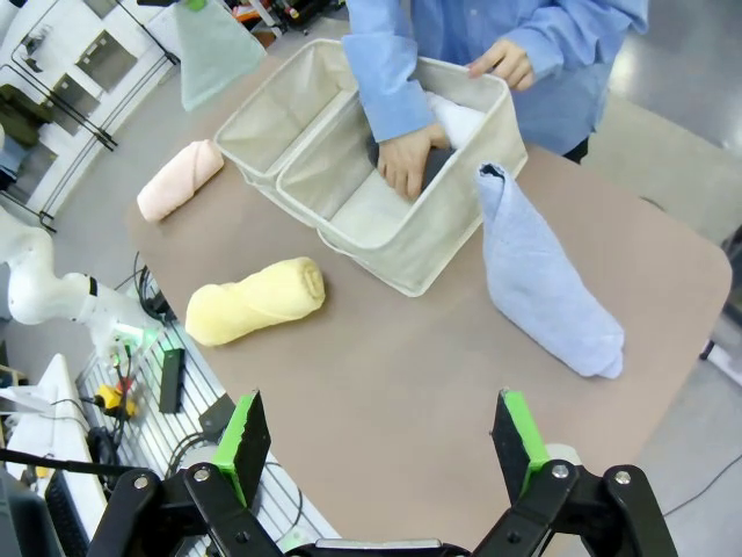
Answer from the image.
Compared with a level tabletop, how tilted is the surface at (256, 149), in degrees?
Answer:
89
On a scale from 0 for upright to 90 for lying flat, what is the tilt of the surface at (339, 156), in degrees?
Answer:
0
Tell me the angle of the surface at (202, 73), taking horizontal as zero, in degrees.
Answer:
83
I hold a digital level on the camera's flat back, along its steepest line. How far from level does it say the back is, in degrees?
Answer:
34
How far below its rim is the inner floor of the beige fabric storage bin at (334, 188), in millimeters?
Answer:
138
